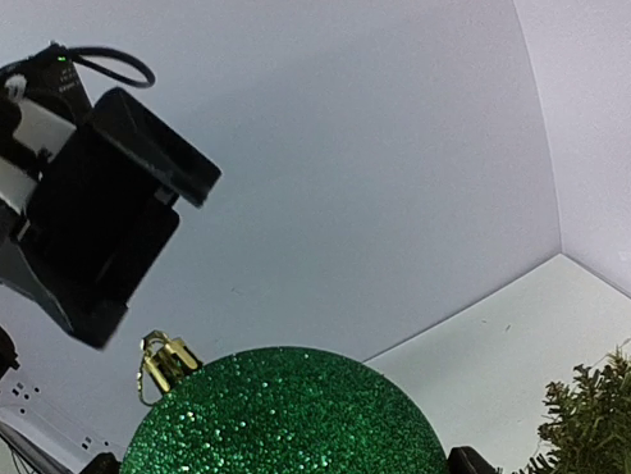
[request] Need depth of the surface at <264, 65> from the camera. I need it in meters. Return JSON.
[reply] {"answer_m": 0.525}
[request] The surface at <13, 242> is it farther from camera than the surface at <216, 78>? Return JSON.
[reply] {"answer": false}
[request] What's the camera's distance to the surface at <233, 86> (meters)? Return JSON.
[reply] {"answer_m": 0.524}
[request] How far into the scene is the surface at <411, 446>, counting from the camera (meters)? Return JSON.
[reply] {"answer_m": 0.071}
